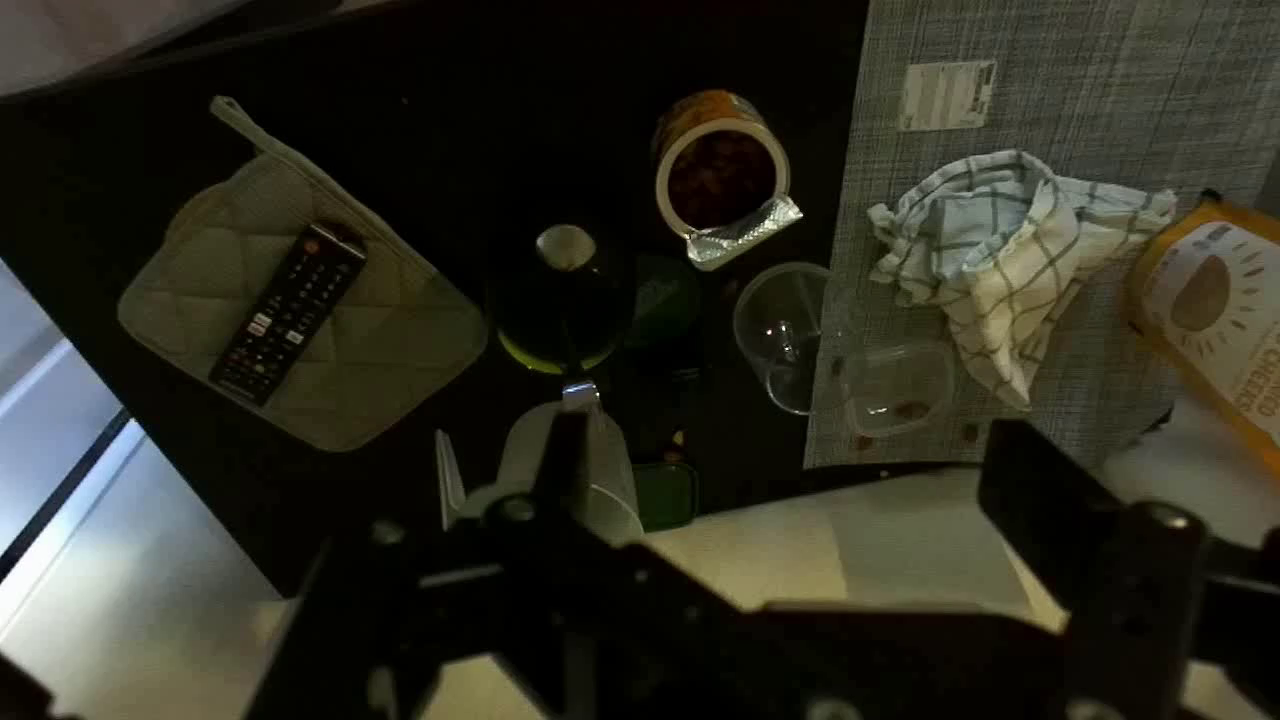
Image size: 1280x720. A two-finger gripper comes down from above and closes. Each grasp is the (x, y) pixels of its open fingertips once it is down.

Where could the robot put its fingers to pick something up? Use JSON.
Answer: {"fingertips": [[677, 242], [799, 188]]}

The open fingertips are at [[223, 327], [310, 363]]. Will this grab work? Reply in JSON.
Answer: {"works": true}

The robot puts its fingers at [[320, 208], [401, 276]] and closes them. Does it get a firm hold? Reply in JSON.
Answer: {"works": false, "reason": "slips"}

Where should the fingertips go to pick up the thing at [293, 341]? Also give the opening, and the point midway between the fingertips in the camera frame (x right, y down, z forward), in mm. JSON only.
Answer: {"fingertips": [[241, 295], [326, 341]], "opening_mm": 65, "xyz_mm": [-264, -32, 538]}

